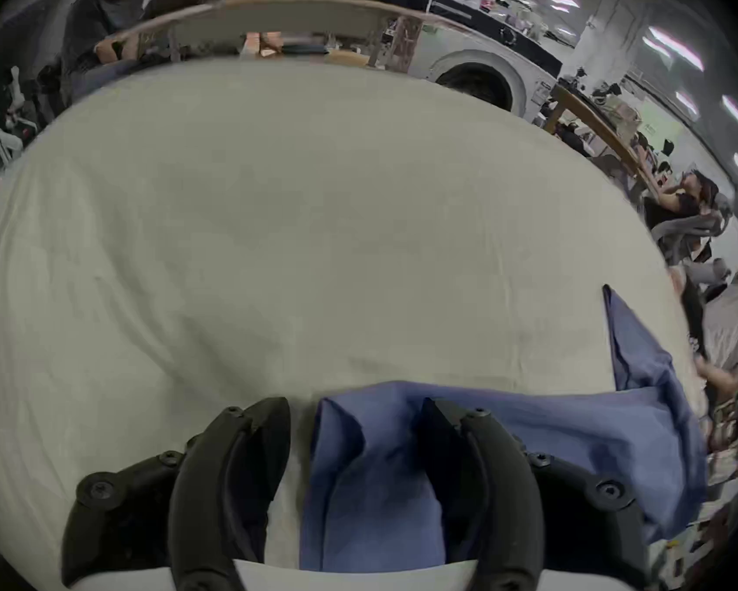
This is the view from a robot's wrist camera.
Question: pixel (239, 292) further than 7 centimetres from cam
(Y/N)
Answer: Y

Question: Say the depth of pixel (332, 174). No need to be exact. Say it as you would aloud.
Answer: seventeen centimetres

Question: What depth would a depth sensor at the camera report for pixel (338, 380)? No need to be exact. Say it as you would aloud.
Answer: eleven centimetres

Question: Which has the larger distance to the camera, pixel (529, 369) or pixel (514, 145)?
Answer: pixel (514, 145)

